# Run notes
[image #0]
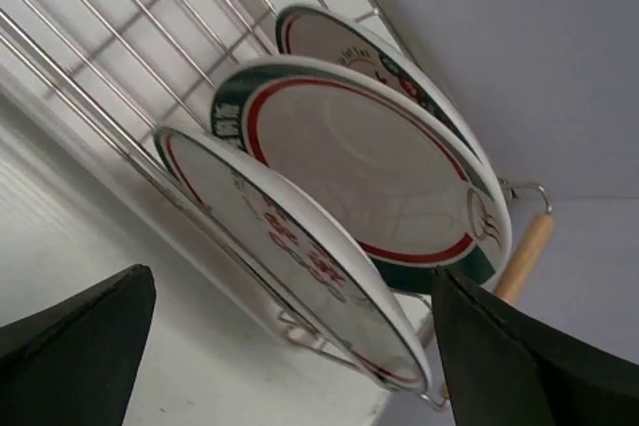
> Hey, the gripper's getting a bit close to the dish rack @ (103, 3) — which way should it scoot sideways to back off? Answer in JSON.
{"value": "right"}
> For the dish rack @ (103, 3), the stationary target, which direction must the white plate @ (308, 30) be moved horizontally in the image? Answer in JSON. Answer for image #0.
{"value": "left"}
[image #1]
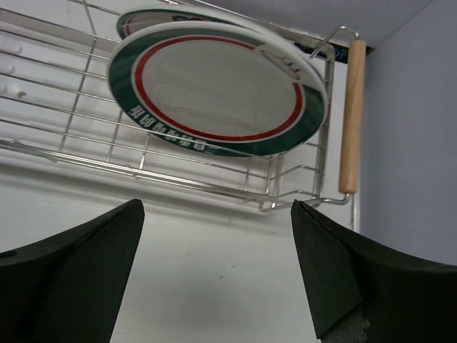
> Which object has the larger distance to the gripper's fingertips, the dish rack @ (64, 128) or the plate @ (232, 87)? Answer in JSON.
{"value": "dish rack"}
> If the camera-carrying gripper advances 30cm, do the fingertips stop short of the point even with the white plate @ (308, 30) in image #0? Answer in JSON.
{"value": false}
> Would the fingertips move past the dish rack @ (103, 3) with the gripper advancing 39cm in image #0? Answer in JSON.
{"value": true}
